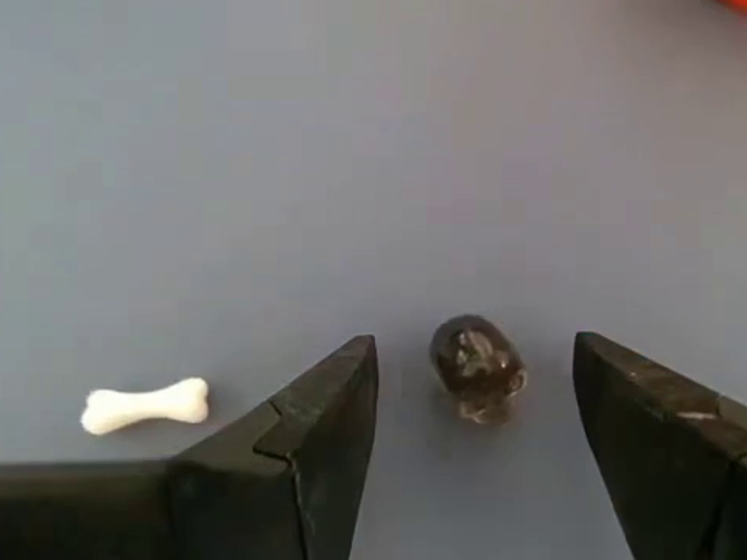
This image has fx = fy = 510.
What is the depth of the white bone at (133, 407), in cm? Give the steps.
Real size ≈ 2.6 cm
Opposite edges: (80, 414), (207, 398)
Apparent size = √((207 − 80)² + (414 − 398)²) = 128 px
Distance = focal length × real size / apparent size = 510 × 2.6 / 128 = 10.4 cm
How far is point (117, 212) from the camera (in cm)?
11.7
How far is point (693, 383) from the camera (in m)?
0.078
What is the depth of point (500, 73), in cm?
12.6
